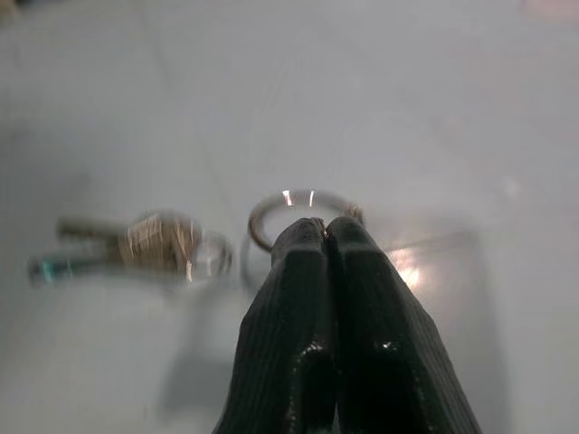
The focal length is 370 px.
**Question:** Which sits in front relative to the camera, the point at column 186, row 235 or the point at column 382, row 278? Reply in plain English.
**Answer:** Of the two, the point at column 186, row 235 and the point at column 382, row 278, the one nearest the camera is the point at column 382, row 278.

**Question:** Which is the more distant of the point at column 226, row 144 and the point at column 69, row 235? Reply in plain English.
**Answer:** Of the point at column 226, row 144 and the point at column 69, row 235, the more remote from the camera is the point at column 226, row 144.

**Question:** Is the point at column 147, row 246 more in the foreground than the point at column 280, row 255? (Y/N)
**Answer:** N

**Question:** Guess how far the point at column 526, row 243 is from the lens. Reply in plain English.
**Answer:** The z-distance from the camera to the point at column 526, row 243 is 4.7 inches.

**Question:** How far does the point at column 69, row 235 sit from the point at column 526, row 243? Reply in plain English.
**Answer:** The straight-line distance between the point at column 526, row 243 and the point at column 69, row 235 is 5.9 inches.

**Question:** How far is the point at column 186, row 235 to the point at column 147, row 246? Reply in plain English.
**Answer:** The straight-line distance between the point at column 186, row 235 and the point at column 147, row 246 is 0.5 inches.

